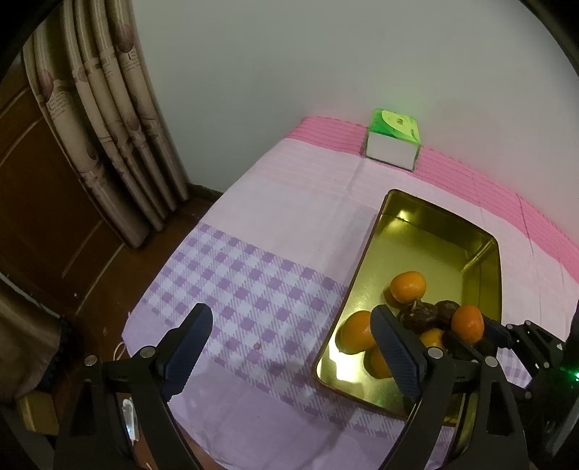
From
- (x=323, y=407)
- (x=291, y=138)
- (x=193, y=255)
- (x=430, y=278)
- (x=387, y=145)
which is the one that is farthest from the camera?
(x=291, y=138)

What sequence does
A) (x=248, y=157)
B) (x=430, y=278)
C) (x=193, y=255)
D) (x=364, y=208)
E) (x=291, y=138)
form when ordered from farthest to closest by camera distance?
(x=248, y=157)
(x=291, y=138)
(x=364, y=208)
(x=193, y=255)
(x=430, y=278)

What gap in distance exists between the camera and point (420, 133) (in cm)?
38.6

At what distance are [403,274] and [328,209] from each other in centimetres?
13.4

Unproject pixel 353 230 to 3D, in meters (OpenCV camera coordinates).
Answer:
(0.079, -0.018, 0.273)

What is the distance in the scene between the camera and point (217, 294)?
0.23m

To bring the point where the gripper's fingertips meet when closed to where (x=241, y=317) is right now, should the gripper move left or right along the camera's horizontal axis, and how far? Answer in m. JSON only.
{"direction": "left", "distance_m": 0.050}

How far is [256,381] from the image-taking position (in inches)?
7.07

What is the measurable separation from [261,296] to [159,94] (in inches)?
34.89

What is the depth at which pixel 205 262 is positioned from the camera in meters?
0.26

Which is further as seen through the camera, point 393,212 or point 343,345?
point 393,212

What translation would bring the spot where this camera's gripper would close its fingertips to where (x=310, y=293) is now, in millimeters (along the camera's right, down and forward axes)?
(22, 16, 98)

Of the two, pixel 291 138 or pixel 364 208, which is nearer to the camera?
pixel 364 208

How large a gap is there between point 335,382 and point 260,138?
2.126ft

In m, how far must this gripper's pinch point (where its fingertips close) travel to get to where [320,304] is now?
0.10

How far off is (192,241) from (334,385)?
0.785ft

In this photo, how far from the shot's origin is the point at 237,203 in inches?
12.25

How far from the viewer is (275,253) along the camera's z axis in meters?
0.26

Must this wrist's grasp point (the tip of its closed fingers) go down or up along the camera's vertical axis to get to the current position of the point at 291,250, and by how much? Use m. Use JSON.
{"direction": "up", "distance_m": 0.028}

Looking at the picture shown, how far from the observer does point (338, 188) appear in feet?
1.05

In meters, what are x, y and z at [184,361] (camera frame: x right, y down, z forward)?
(-0.043, 0.048, 0.074)

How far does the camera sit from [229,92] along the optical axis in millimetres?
517

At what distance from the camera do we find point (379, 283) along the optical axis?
0.754 feet

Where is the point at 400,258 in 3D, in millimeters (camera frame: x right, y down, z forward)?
(133, 17, 246)

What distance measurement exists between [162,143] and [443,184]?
3.260ft

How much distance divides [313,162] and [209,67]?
0.47m

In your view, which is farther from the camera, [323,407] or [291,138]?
[291,138]
